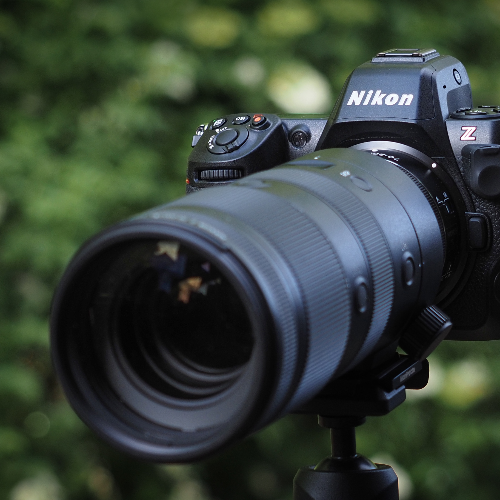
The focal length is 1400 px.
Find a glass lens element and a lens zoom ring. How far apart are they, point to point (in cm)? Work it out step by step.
Glass lens element: at (174, 320), depth ≈ 51.5 cm
Lens zoom ring: at (305, 270), depth ≈ 49.3 cm
Difference in the image plane ≈ 5.2 cm
Depth difference = 51.5 - 49.3 = 2.2 cm
Straight-line distance = √(difference in the image plane² + depth difference²) = √(5.2² + 2.2²) = 5.6 cm
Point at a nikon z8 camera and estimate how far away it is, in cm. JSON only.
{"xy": [307, 266], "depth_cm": 49.5}
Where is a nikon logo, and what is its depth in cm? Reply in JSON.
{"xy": [379, 98], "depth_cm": 65.9}
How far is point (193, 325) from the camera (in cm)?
51.2
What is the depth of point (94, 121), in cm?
94.8
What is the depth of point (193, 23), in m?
0.95
